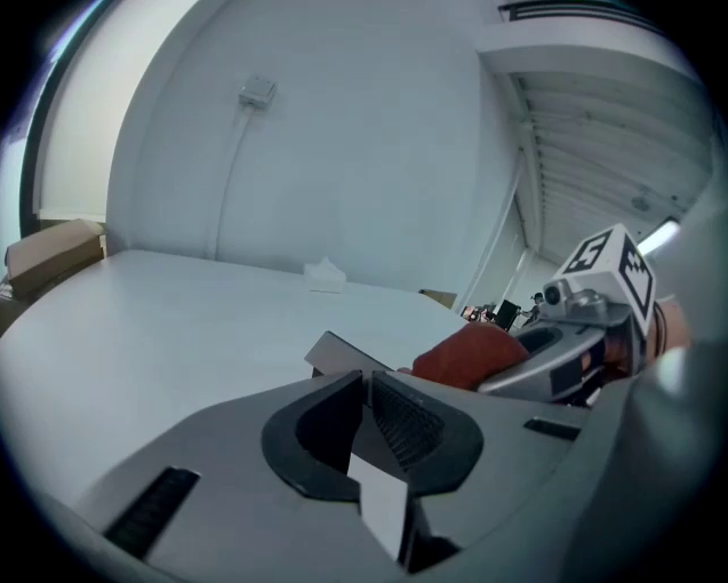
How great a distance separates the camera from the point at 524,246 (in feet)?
10.225

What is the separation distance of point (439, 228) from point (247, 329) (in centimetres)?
99.9

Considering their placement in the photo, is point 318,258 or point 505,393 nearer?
point 505,393

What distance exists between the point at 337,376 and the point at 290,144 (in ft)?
1.971

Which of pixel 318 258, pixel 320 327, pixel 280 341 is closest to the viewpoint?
pixel 280 341

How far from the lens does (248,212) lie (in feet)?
1.405

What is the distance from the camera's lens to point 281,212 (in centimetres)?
48.0

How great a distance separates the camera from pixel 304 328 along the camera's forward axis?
0.303m

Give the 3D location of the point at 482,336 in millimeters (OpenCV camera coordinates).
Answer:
(88, 34, 111)

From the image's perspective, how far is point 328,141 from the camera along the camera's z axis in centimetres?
43.8

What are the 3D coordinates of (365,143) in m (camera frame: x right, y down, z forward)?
(0.003, -0.520, 0.495)

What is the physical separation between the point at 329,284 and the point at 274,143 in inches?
17.46

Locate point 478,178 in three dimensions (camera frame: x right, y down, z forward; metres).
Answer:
(0.770, -0.762, 0.912)

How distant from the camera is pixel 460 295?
1.508 meters

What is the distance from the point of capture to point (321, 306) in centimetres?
39.2

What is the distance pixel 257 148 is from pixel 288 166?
4.14 inches

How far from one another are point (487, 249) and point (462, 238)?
619 mm

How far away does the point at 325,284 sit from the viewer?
1.471ft

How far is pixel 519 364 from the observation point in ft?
0.290

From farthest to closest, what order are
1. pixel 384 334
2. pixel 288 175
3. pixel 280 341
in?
1. pixel 288 175
2. pixel 384 334
3. pixel 280 341

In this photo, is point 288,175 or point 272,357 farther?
point 288,175

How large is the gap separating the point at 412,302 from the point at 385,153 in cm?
58.3

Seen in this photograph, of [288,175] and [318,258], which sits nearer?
[288,175]
